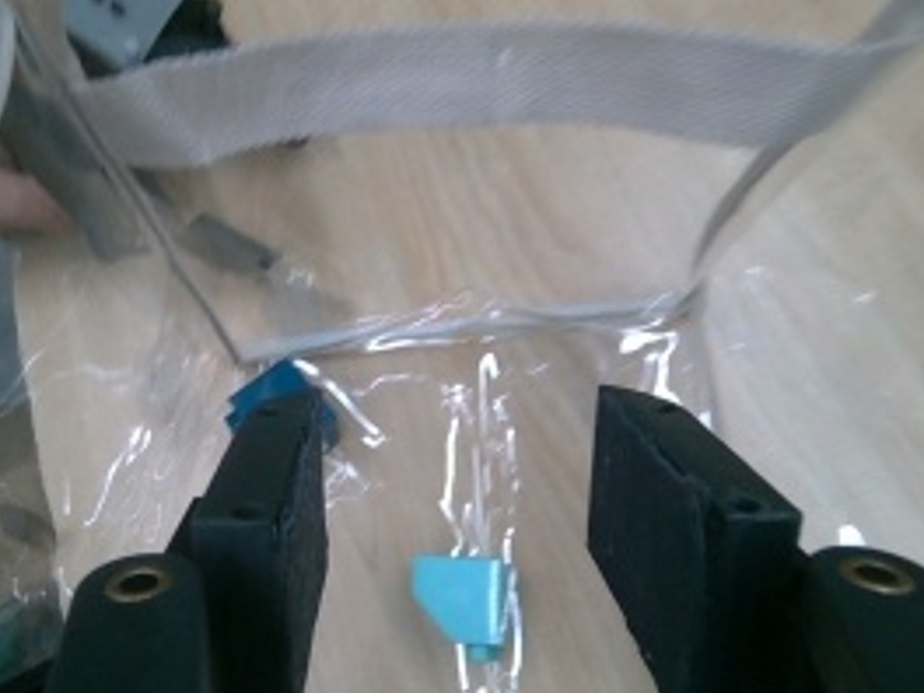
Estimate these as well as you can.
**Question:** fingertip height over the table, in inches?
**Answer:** 7.5 inches

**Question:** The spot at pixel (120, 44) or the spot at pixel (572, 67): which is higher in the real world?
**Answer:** The spot at pixel (572, 67)

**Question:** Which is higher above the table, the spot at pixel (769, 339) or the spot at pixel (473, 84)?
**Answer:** The spot at pixel (473, 84)

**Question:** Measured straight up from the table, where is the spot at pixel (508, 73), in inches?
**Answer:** 5.7 inches

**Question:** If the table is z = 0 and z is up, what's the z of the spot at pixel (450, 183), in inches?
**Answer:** 0.0 inches

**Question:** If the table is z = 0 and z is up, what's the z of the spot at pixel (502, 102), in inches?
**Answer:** 5.5 inches

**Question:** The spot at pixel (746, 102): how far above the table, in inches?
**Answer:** 6.0 inches

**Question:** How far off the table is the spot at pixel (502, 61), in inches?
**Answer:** 5.8 inches

